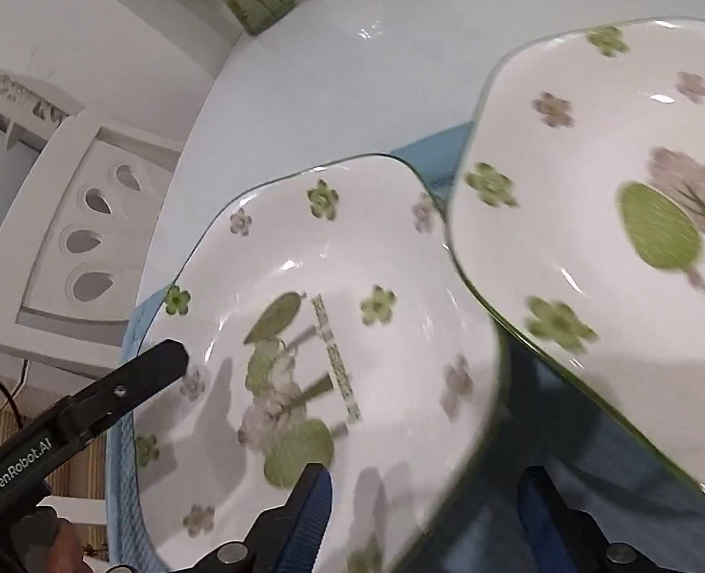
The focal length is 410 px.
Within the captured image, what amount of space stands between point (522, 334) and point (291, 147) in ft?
0.793

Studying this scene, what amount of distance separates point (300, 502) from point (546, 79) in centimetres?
17.2

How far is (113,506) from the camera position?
0.233 meters

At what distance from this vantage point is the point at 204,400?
19.8 centimetres

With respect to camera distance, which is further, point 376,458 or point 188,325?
point 188,325

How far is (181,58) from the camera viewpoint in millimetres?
515

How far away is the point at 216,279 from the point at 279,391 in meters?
0.074

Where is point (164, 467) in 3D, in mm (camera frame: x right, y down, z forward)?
(-97, 83, 172)

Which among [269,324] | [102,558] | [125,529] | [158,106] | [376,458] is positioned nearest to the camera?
[376,458]

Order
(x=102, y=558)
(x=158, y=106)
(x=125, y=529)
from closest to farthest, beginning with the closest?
(x=125, y=529) < (x=102, y=558) < (x=158, y=106)

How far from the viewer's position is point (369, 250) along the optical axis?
16.9 cm

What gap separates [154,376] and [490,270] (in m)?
0.147

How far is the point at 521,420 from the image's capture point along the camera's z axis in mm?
113

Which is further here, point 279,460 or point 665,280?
point 279,460

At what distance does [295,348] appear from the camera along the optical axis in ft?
0.577

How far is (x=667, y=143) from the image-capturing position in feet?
0.384

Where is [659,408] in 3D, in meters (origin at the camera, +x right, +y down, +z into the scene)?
(0.070, 0.025, 0.070)

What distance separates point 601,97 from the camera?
0.433 feet

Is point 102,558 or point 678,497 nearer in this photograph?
point 678,497

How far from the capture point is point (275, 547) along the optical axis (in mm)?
73

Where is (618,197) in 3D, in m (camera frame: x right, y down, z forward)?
(0.092, -0.037, 0.120)

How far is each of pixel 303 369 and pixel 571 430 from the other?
109 millimetres

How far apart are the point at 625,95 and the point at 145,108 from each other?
2.225 feet
